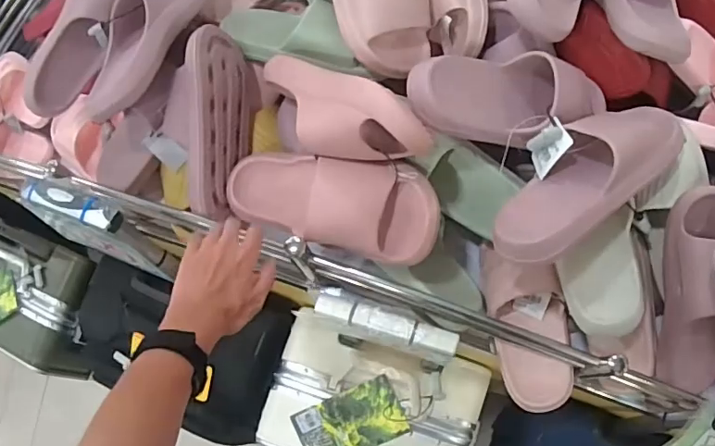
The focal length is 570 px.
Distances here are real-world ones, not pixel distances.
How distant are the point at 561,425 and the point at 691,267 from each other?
0.407 m

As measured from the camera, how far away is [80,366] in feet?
3.154

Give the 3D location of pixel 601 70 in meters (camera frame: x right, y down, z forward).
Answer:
(0.282, -0.199, 0.634)

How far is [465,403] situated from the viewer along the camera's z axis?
855 millimetres

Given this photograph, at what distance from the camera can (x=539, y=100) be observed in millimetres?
608

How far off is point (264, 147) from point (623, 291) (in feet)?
1.552

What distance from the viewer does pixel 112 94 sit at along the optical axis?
63.0 centimetres

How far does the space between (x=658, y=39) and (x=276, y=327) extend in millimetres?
698

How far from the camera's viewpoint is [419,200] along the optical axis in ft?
1.947

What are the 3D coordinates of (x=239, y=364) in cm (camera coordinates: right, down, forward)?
(-19.6, 22.3, 89.9)

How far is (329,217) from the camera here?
2.001ft

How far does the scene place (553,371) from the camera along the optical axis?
631 mm

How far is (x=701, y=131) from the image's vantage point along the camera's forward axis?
0.605m

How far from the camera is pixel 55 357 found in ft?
3.179

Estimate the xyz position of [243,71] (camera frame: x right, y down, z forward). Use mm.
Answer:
(-148, -198, 707)

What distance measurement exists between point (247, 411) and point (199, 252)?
0.441m
